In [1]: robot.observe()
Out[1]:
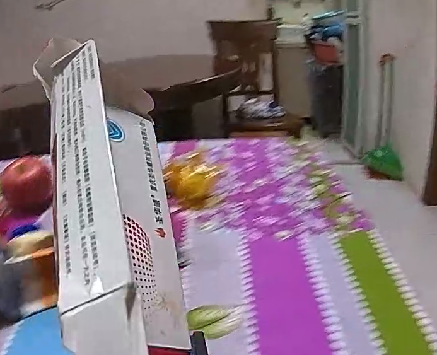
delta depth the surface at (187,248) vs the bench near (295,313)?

The additional distance from the camera to the surface at (187,248), beyond the bench near (295,313), is 0.095m.

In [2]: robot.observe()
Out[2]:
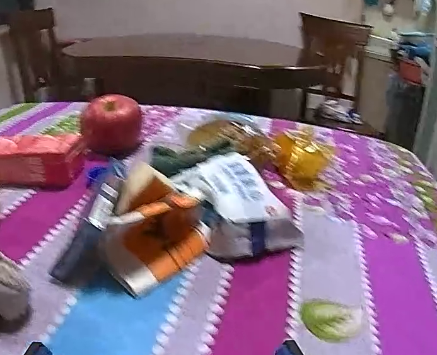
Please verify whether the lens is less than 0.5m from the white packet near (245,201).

Yes.

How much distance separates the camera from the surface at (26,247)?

The camera sees the surface at (26,247) at a depth of 0.269m.

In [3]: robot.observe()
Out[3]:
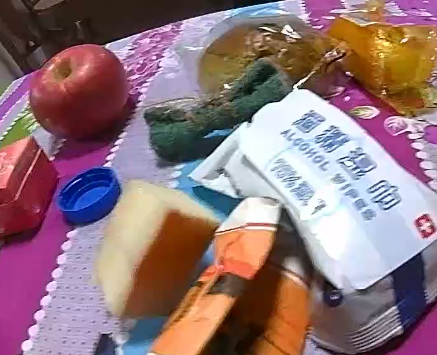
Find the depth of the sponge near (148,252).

In camera coordinates, the sponge near (148,252) has a depth of 0.131m.

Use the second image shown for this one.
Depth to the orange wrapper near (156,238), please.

By my estimate, the orange wrapper near (156,238) is 0.269m from the camera.

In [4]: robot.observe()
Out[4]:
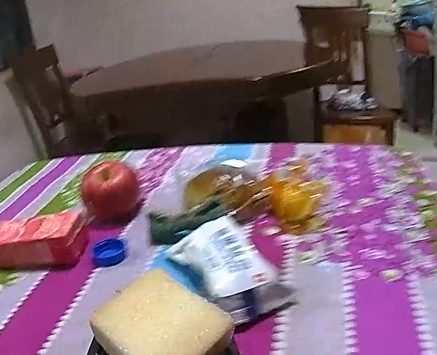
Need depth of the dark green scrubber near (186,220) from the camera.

Relative to the camera, the dark green scrubber near (186,220) sits at a depth of 0.414m.

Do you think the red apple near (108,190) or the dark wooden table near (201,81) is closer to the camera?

Of the red apple near (108,190) and the dark wooden table near (201,81), the camera is closer to the red apple.

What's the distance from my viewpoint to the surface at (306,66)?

The distance between the lens and the surface at (306,66) is 1.327m.

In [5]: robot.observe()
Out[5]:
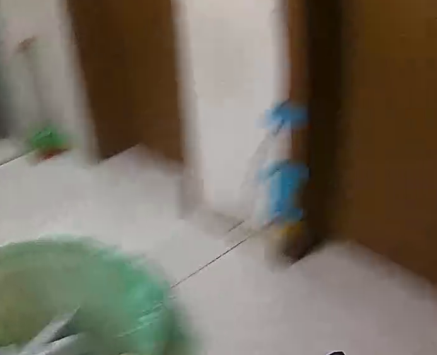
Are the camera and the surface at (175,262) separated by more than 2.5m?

No.

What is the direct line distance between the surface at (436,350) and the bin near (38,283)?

As the crow flies, the surface at (436,350) to the bin near (38,283) is 1.195m.

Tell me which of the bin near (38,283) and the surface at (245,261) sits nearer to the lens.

Looking at the bin near (38,283) and the surface at (245,261), what sits nearer the lens is the bin near (38,283).

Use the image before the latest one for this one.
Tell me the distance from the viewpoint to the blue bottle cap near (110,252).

Measured from the camera, the blue bottle cap near (110,252) is 0.412m away.

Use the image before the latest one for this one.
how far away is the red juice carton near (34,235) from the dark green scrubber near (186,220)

Going straight from the dark green scrubber near (186,220) to the red juice carton near (34,235) covers 0.173m.

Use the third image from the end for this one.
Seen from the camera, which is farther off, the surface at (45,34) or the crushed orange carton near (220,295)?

For the surface at (45,34) versus the crushed orange carton near (220,295), the deeper object is the surface at (45,34).

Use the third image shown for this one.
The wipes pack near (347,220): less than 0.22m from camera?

Yes.

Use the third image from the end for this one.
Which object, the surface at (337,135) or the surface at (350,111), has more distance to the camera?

Given the surface at (337,135) and the surface at (350,111), the farther one from the lens is the surface at (350,111).

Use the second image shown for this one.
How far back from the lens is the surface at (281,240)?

Relative to the camera, the surface at (281,240) sits at a depth of 0.287m.

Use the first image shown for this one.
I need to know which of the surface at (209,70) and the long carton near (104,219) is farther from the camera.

Of the surface at (209,70) and the long carton near (104,219), the one farther from the camera is the surface at (209,70).

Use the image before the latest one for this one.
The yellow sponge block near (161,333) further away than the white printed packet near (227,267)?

No.

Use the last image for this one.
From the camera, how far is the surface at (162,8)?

The surface at (162,8) has a depth from the camera of 1.700m.

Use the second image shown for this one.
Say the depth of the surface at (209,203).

The surface at (209,203) lies at roughly 0.290m from the camera.

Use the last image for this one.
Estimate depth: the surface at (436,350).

From the lens, the surface at (436,350) is about 1.017m away.

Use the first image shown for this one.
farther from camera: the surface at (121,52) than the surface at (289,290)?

Yes.

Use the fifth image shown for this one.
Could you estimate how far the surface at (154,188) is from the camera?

The camera's distance to the surface at (154,188) comes out to 1.954m.

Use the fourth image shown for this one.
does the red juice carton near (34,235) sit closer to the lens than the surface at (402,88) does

Yes.

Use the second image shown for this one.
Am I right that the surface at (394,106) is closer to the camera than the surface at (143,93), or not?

No.

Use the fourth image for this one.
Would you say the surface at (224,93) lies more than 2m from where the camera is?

No.

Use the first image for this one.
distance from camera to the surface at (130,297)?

Relative to the camera, the surface at (130,297) sits at a depth of 0.070m.

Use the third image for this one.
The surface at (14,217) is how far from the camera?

The z-distance from the camera to the surface at (14,217) is 0.212m.

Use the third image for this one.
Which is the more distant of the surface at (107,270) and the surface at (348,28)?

Checking the surface at (107,270) against the surface at (348,28), the farther from the camera turns out to be the surface at (348,28).

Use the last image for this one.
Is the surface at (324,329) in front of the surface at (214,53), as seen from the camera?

Yes.

